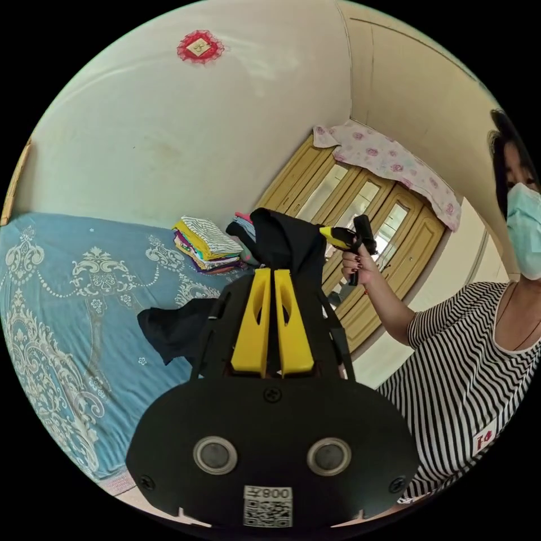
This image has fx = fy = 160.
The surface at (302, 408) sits 4.3 centimeters from the camera.
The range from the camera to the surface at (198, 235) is 95.5 centimeters.
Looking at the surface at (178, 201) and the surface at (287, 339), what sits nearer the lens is the surface at (287, 339).
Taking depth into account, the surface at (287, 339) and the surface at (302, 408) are 3.3 centimeters apart.
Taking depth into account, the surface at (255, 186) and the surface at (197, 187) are 74.1 centimeters apart.
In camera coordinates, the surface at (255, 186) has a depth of 164.0 centimeters.
